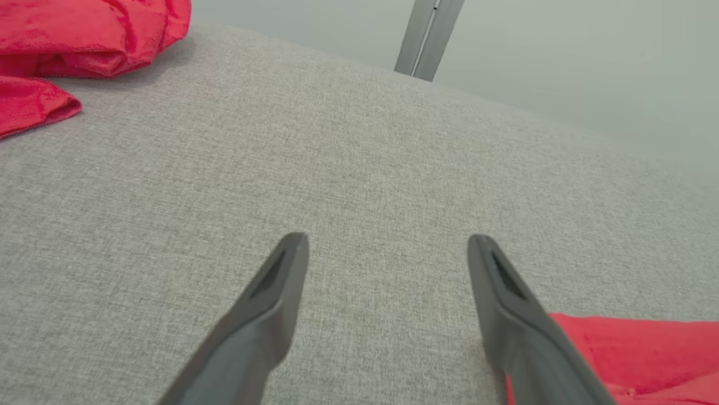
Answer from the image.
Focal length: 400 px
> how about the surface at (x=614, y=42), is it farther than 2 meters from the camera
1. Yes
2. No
2
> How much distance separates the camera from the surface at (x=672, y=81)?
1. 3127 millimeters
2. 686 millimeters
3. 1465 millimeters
2
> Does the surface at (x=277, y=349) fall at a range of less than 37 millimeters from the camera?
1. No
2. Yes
1
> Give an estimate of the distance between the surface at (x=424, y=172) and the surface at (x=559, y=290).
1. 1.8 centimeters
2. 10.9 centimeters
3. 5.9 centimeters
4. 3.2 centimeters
2
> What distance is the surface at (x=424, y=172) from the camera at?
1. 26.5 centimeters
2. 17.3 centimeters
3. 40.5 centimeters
1
